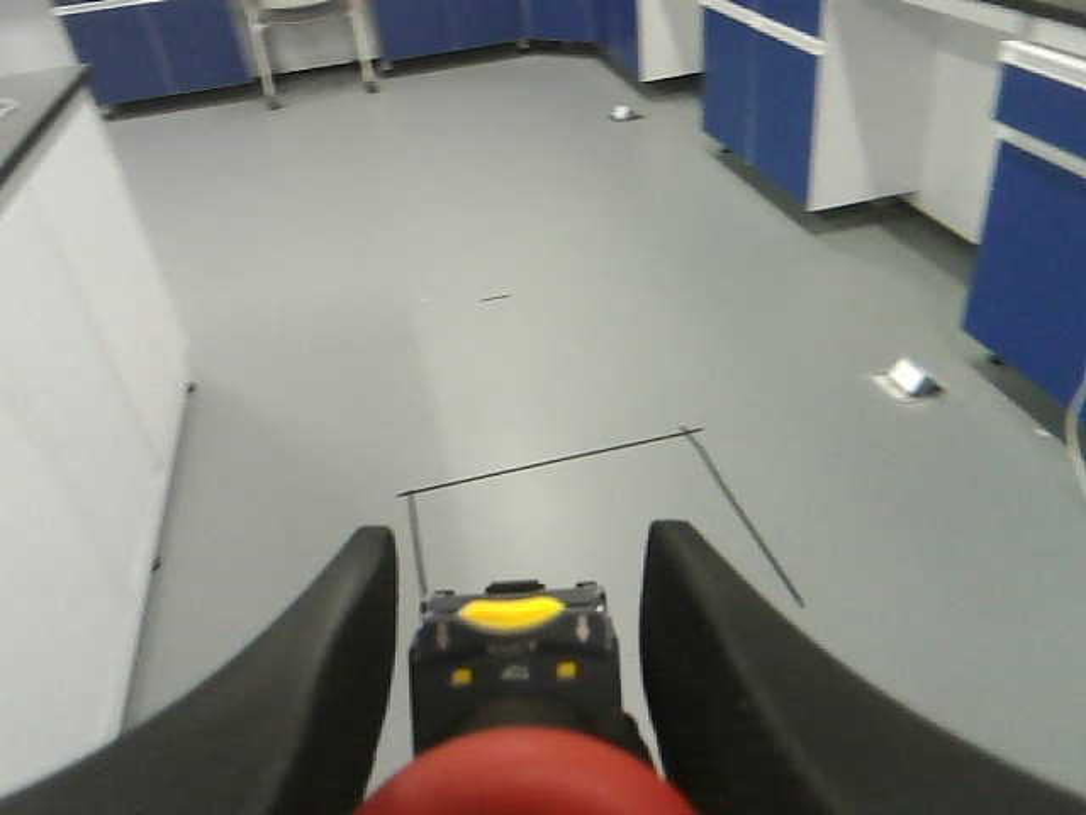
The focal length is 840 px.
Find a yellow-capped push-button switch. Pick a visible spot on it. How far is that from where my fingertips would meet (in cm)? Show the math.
Where the fingertips would meet: pixel (524, 580), depth: about 12.0 cm
Yellow-capped push-button switch: pixel (521, 612), depth: about 11.7 cm
Ahead = object depth - fingertip depth = 11.7 - 12.0 = -0.3 cm
Right of the fingertips: about 0.0 cm
Down from the fingertips: about 0.4 cm
Distance = sqrt(ahead^2 + right^2 + down^2) = sqrt((-0.3)^2 + 0.0^2 + 0.4^2) = 0.5 cm
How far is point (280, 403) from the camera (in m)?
1.99
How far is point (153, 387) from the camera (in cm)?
178.0
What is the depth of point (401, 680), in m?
1.32
